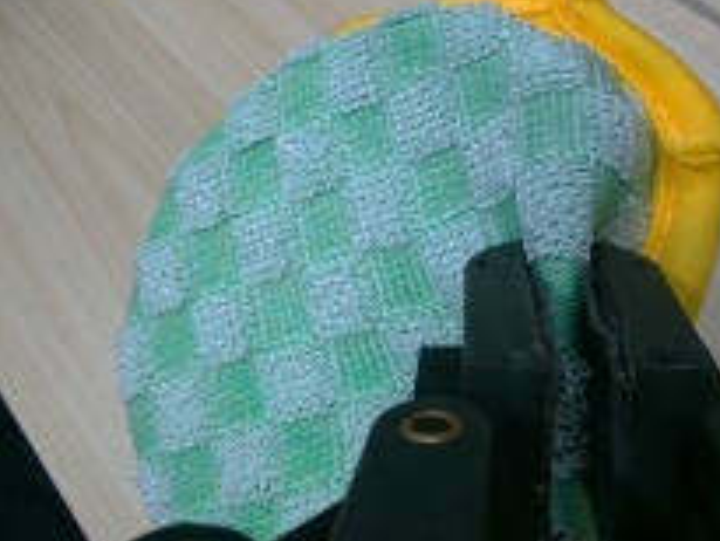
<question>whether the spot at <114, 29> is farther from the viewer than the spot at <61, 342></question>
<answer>yes</answer>
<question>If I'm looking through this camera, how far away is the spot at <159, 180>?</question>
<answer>0.252 m</answer>
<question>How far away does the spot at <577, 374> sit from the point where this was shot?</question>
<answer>0.087 m</answer>
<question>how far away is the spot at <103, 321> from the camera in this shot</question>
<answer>0.239 m</answer>
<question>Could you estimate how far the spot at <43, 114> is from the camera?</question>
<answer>0.281 m</answer>
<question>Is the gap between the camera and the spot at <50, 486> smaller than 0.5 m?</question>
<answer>yes</answer>
